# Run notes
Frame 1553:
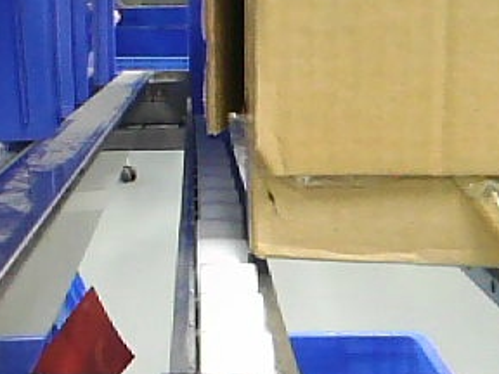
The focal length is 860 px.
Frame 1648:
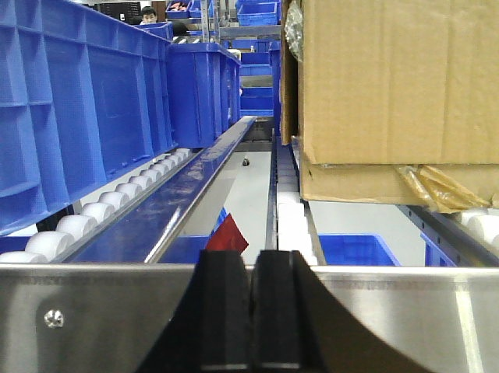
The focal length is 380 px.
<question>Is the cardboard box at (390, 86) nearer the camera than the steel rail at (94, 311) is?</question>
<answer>No.</answer>
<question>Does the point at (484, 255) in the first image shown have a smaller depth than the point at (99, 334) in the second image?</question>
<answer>No.</answer>
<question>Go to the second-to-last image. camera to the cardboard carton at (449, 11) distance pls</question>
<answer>31.3 centimetres.</answer>
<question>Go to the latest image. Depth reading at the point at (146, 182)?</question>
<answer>42.7 centimetres.</answer>
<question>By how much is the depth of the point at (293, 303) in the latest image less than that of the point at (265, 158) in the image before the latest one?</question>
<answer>23.4 centimetres.</answer>
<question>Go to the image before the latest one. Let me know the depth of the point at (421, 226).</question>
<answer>33.5 centimetres.</answer>
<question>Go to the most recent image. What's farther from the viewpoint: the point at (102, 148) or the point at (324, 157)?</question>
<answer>The point at (102, 148).</answer>
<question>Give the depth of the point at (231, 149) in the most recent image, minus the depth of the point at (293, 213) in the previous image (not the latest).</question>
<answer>31.1 centimetres.</answer>
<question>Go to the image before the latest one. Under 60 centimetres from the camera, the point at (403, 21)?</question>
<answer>Yes.</answer>
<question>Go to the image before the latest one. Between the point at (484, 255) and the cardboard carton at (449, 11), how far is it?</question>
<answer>9.3 centimetres.</answer>
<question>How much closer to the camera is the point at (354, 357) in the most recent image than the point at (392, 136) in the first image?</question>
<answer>25.5 centimetres.</answer>
